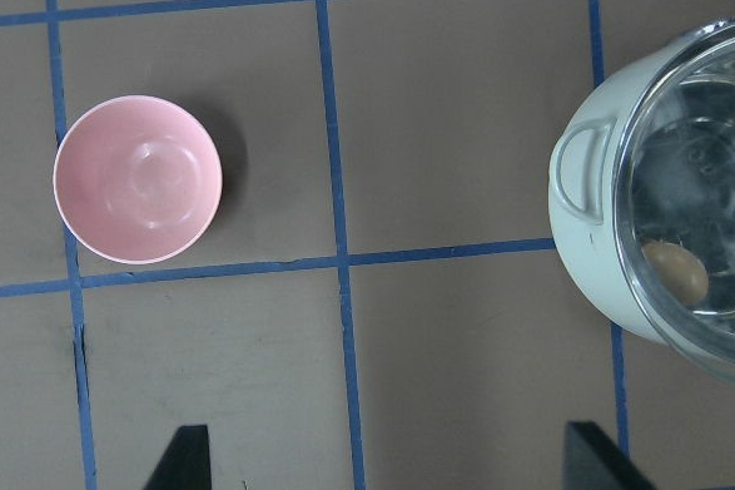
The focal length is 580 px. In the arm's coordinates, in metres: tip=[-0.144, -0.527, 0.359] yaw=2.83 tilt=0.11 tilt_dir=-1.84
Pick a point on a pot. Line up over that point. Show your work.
Pot: at (661, 239)
Spot straight below the gripper: (353, 293)
Error right in the picture ≈ 0.259 m
Error up in the picture ≈ 0.048 m
Picture right, in the arm's axes = (cos(yaw), sin(yaw)) = (cos(2.83), sin(2.83)) = (-0.952, 0.307)
Picture up, in the arm's axes = (-sin(yaw), cos(yaw)) = (-0.307, -0.952)
Move = error right * picture right + error up * picture up = 0.259 * (-0.952, 0.307) + 0.048 * (-0.307, -0.952) = (-0.261, 0.034) m
New position = tip + move = (-0.144, -0.527) + (-0.261, 0.034) = (-0.405, -0.493) m
Length of the move = sqrt((-0.261)^2 + 0.034^2) = 0.263 m
Lined up to begin with (within 0.02 m)? 0.263 >= 0.02, so no
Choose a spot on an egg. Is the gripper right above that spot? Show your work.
Egg: at (680, 271)
Spot straight below the gripper: (353, 293)
Error right in the picture ≈ 0.248 m
Error up in the picture ≈ 0.024 m
Picture right, in the arm's axes = (cos(yaw), sin(yaw)) = (cos(2.83), sin(2.83)) = (-0.952, 0.307)
Picture up, in the arm's axes = (-sin(yaw), cos(yaw)) = (-0.307, -0.952)
Move = error right * picture right + error up * picture up = 0.248 * (-0.952, 0.307) + 0.024 * (-0.307, -0.952) = (-0.243, 0.053) m
New position = tip + move = (-0.144, -0.527) + (-0.243, 0.053) = (-0.387, -0.474) m
Length of the move = sqrt((-0.243)^2 + 0.053^2) = 0.249 m
Lined up (within 0.02 m)? 0.249 >= 0.02, so no
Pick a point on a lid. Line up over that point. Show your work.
Lid: at (675, 161)
Spot straight below the gripper: (353, 293)
Error right in the picture ≈ 0.270 m
Error up in the picture ≈ 0.113 m
Picture right, in the arm's axes = (cos(yaw), sin(yaw)) = (cos(2.83), sin(2.83)) = (-0.952, 0.307)
Picture up, in the arm's axes = (-sin(yaw), cos(yaw)) = (-0.307, -0.952)
Move = error right * picture right + error up * picture up = 0.270 * (-0.952, 0.307) + 0.113 * (-0.307, -0.952) = (-0.292, -0.025) m
New position = tip + move = (-0.144, -0.527) + (-0.292, -0.025) = (-0.436, -0.552) m
Length of the move = sqrt((-0.292)^2 + (-0.025)^2) = 0.293 m
Lined up to begin with (within 0.02 m)? 0.293 >= 0.02, so no
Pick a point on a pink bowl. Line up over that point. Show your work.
Pink bowl: at (138, 176)
Spot straight below the gripper: (353, 293)
Error right in the picture ≈ -0.190 m
Error up in the picture ≈ 0.106 m
Picture right, in the arm's axes = (cos(yaw), sin(yaw)) = (cos(2.83), sin(2.83)) = (-0.952, 0.307)
Picture up, in the arm's axes = (-sin(yaw), cos(yaw)) = (-0.307, -0.952)
Move = error right * picture right + error up * picture up = -0.190 * (-0.952, 0.307) + 0.106 * (-0.307, -0.952) = (0.148, -0.159) m
New position = tip + move = (-0.144, -0.527) + (0.148, -0.159) = (0.004, -0.686) m
Length of the move = sqrt(0.148^2 + (-0.159)^2) = 0.217 m
Lined up to begin with (within 0.02 m)? 0.217 >= 0.02, so no
